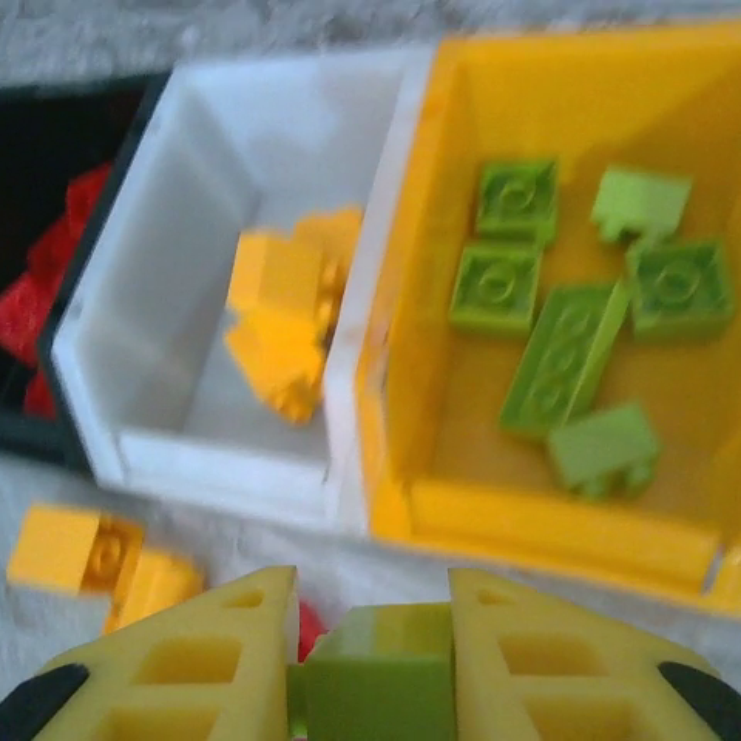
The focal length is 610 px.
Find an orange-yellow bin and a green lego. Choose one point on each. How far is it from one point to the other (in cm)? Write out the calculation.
Orange-yellow bin: at (712, 104), depth ≈ 21.1 cm
Green lego: at (565, 358), depth ≈ 22.7 cm
Offset across the image ≈ 10.1 cm
Depth offset = 22.7 - 21.1 = 1.6 cm
Total distance = √(offset across the image² + depth offset²) = √(10.1² + 1.6²) = 10.2 cm
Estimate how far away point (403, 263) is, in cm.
19.1
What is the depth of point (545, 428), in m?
0.21
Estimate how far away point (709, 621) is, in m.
0.20
